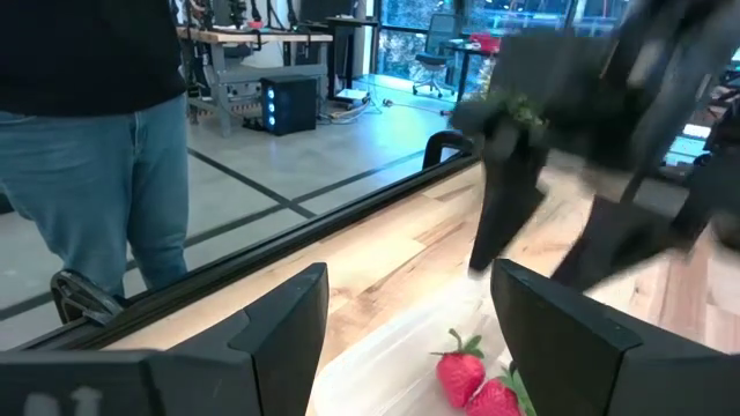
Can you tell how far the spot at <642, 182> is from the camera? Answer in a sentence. Seen from the camera, the spot at <642, 182> lies at a depth of 174 millimeters.
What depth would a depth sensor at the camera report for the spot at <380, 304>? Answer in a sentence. The depth at the spot at <380, 304> is 346 millimeters.
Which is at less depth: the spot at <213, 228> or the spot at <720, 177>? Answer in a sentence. Looking at the spot at <213, 228> and the spot at <720, 177>, the camera sits closer to the spot at <720, 177>.
